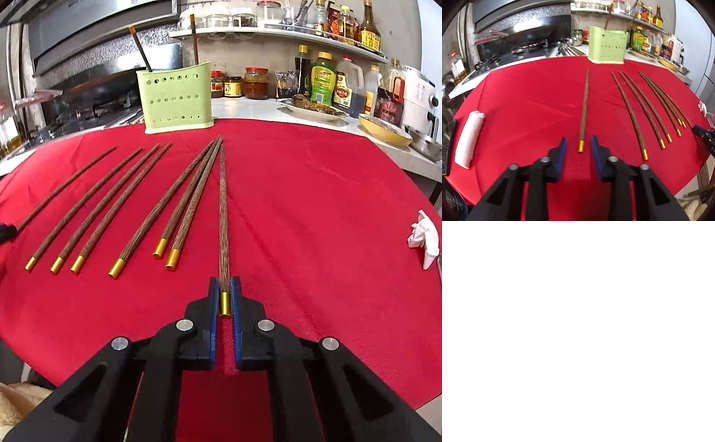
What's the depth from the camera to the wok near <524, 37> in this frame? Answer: 37.9 cm
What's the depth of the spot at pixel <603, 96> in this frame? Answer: 20.7 cm
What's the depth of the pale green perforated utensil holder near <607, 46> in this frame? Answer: 30.1 cm
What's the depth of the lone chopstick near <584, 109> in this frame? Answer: 17.8 cm
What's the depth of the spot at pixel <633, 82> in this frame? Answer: 25.2 cm
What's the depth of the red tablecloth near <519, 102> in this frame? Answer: 19.7 cm
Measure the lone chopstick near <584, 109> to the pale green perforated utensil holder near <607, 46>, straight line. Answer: 27.7 cm
